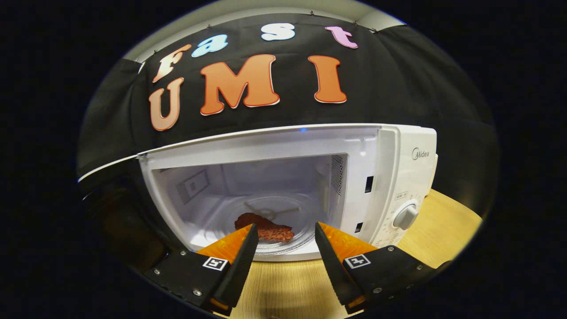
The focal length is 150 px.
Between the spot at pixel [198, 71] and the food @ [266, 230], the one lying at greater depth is the spot at pixel [198, 71].
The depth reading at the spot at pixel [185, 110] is 47.6 centimetres.
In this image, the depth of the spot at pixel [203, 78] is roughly 44.2 centimetres.
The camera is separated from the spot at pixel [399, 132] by 10.3 centimetres.
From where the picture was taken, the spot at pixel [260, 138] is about 13.4 centimetres away.
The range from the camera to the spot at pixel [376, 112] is 53.2 centimetres.
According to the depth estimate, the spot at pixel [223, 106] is 50.0 centimetres from the camera.
